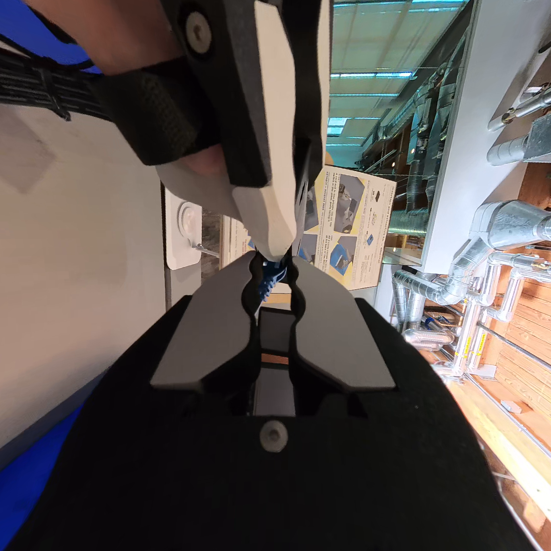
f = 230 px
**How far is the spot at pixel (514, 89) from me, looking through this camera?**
Seen from the camera, the spot at pixel (514, 89) lies at a depth of 2.21 m.

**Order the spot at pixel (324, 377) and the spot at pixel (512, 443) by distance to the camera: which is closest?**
Comparing the spot at pixel (324, 377) and the spot at pixel (512, 443), the smaller distance from the camera belongs to the spot at pixel (324, 377).

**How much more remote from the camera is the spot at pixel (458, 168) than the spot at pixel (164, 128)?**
Along the depth axis, the spot at pixel (458, 168) lies beyond the spot at pixel (164, 128) by 2.35 m.

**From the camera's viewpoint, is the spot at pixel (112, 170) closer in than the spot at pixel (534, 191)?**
Yes

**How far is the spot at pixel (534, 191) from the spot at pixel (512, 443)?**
The spot at pixel (534, 191) and the spot at pixel (512, 443) sit about 2.43 m from each other.

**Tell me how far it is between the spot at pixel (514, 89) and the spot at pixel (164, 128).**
The 3D distance between the spot at pixel (514, 89) and the spot at pixel (164, 128) comes to 3.60 m.

